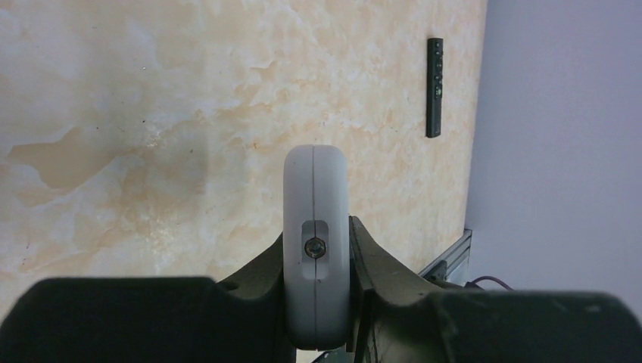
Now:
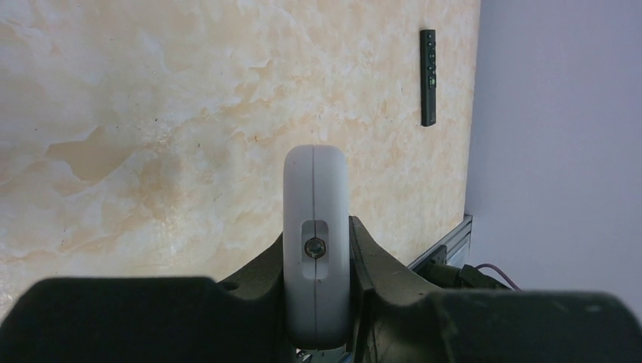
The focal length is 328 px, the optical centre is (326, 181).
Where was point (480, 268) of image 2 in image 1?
[479, 281]
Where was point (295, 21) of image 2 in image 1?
[302, 21]
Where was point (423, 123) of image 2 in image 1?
[428, 134]
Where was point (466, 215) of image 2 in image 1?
[466, 230]
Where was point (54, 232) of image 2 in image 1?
[14, 249]
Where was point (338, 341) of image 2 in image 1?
on the gripper
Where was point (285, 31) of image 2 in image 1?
[290, 30]
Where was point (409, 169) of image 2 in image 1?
[413, 182]
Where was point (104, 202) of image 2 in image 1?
[79, 214]
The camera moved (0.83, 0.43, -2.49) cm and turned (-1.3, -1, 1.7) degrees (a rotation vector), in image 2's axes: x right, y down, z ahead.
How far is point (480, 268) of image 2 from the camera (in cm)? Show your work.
Same point in image 1: (479, 281)
Lens distortion: small
With the camera's turn undone = (479, 281) rotated by (1.3, 1, -1.7) degrees = (488, 269)
Disparity in x = 488 - 480 = 8 px, too small to triangulate
Depth ≈ 88.0 cm
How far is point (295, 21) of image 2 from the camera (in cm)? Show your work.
Same point in image 1: (302, 21)
Lens distortion: small
With the camera's turn undone = (302, 21) rotated by (1.3, 1, -1.7) degrees = (303, 13)
Disparity in x = 303 - 295 = 8 px, too small to triangulate
Depth ≈ 30.4 cm
